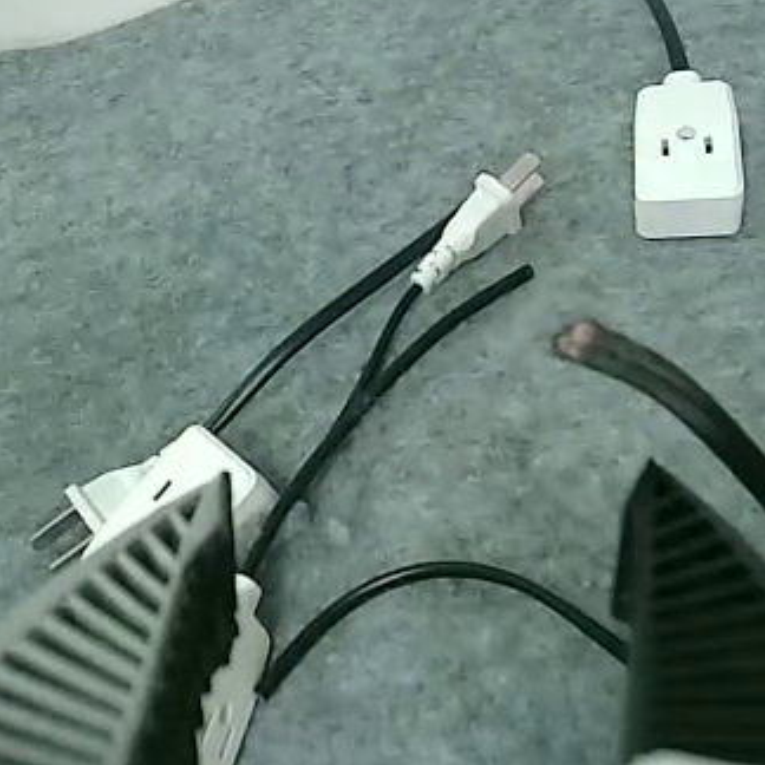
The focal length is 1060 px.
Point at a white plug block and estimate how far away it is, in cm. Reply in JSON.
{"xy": [688, 142], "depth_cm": 31.3}
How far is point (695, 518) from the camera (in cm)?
11.1
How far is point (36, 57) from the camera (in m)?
0.47
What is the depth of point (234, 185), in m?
0.38
